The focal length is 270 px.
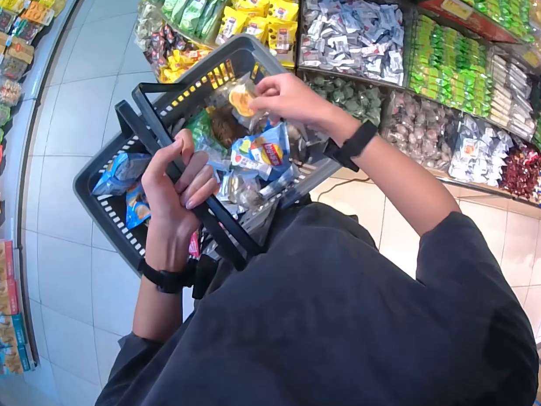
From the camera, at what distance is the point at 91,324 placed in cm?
144.3

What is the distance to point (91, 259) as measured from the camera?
145.2 cm

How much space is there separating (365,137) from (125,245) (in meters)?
0.485

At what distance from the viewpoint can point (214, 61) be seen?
0.468 m

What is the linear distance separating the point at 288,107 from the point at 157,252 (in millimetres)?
274

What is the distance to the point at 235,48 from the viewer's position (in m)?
0.463

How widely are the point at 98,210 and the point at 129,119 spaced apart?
0.875 feet

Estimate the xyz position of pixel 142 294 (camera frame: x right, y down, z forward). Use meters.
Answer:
(-0.188, 0.136, 0.350)

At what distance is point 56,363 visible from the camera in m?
1.380

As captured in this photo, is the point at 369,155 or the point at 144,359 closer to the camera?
the point at 144,359

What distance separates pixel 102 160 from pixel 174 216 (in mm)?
290

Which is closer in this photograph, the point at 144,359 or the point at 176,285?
the point at 144,359

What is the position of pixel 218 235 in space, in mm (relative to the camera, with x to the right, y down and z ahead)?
(-70, 43, 358)

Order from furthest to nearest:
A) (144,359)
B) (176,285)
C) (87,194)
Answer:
(87,194) → (176,285) → (144,359)

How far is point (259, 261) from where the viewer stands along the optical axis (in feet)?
1.203

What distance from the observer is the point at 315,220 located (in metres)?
0.442

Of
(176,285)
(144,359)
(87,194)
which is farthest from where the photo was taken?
(87,194)

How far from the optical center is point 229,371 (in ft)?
0.662

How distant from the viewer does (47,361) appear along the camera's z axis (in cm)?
134.1

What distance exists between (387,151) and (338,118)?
0.081 meters

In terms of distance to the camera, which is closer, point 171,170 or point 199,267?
point 171,170

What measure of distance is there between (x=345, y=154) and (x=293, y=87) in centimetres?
12.9

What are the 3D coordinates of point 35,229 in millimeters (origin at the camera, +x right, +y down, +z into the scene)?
(-1723, 183, 1417)
